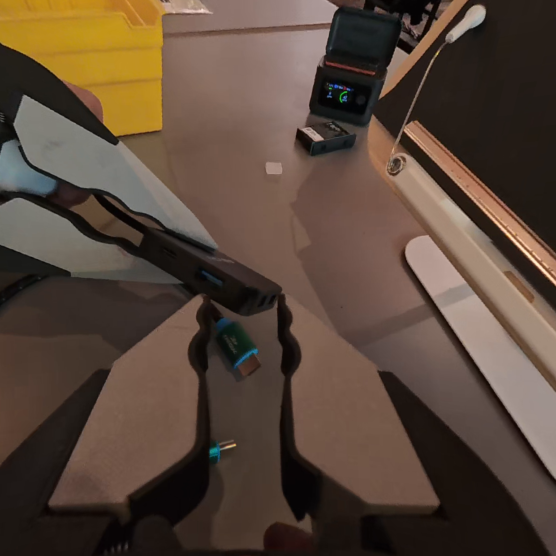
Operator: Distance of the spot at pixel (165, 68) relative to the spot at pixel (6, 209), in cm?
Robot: 42
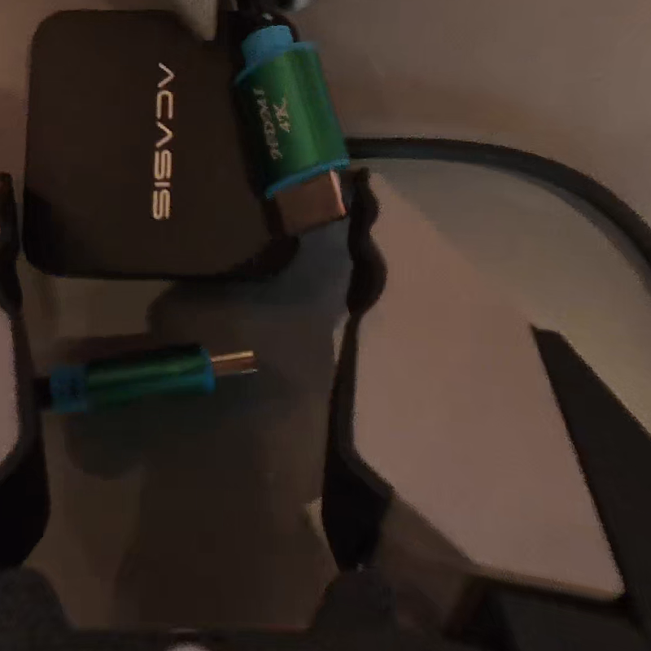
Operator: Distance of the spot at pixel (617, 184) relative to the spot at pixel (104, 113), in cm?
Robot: 12
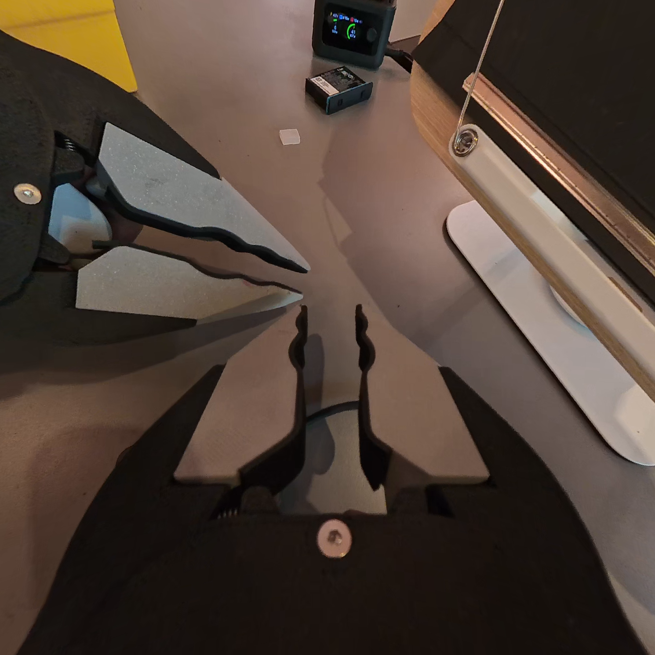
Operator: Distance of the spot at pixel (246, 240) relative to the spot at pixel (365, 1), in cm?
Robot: 30
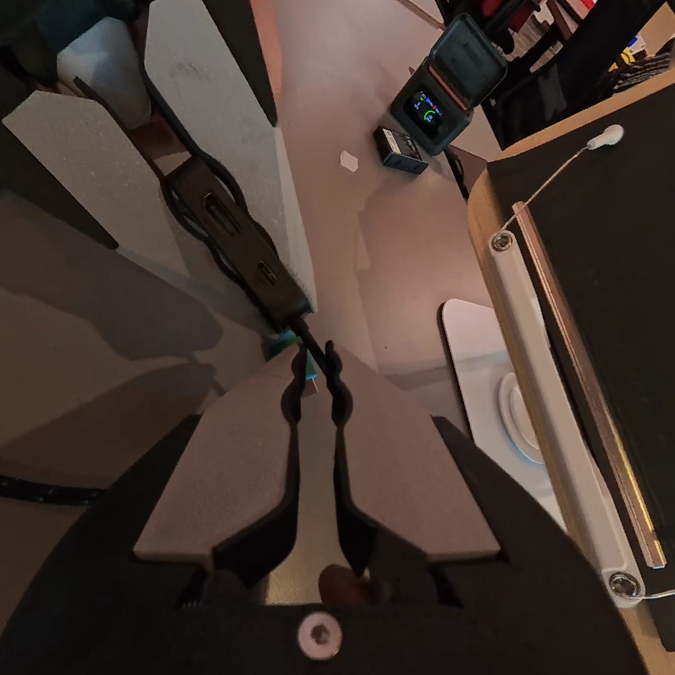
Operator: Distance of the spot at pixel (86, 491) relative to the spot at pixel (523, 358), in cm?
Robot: 22
